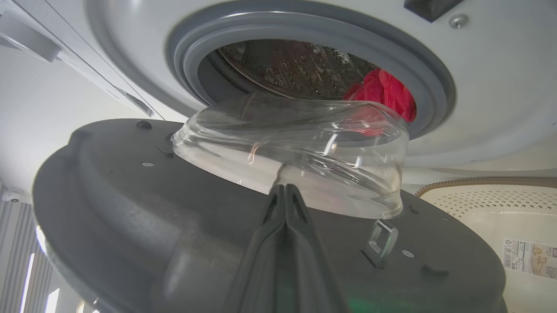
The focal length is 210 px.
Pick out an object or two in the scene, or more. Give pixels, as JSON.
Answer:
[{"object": "machine", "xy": [478, 86]}, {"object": "glass bowl", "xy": [305, 147]}]

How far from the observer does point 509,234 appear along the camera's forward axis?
0.349m

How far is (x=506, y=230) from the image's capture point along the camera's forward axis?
35.1 centimetres
